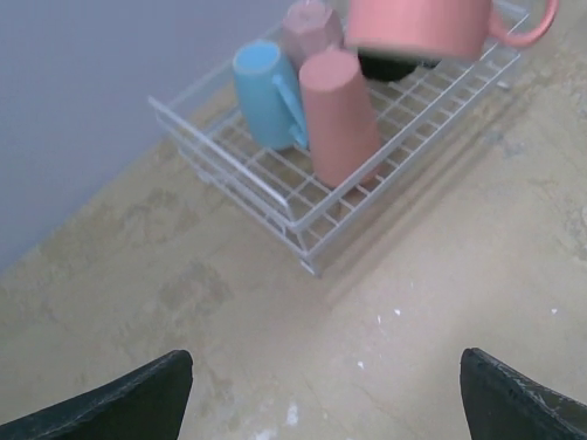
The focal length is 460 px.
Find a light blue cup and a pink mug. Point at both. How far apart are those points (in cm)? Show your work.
Light blue cup: at (267, 87), depth ≈ 51.1 cm
Pink mug: at (402, 28), depth ≈ 23.7 cm
Difference in the image plane ≈ 15.0 cm
Depth difference = 51.1 - 23.7 = 27.4 cm
Total distance = √(difference in the image plane² + depth difference²) = √(15.0² + 27.4²) = 31.2 cm
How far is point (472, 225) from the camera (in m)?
0.544
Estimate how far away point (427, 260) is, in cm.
52.9
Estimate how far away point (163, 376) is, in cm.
12.6
